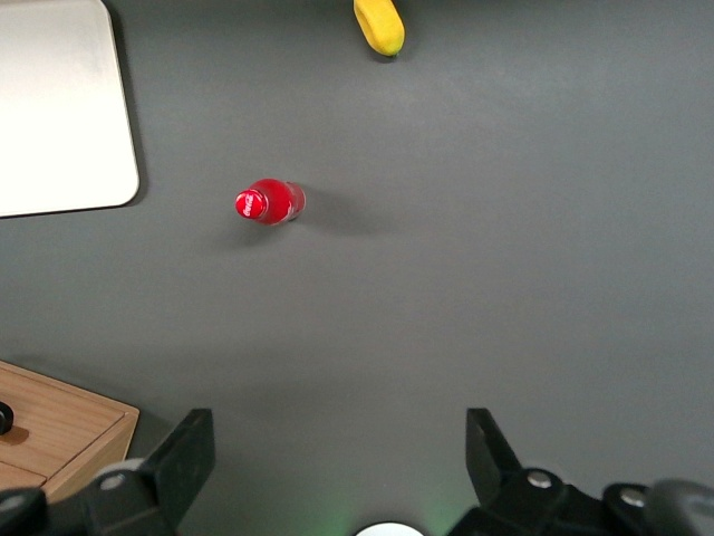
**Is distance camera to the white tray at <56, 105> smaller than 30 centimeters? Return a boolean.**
False

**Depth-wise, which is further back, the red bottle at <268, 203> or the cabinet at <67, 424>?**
The cabinet.

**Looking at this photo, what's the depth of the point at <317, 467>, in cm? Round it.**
66 centimeters.

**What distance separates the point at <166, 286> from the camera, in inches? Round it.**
24 inches.

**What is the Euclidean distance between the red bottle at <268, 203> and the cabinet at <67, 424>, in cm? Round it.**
42 centimeters.

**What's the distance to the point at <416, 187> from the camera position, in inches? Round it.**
23 inches.

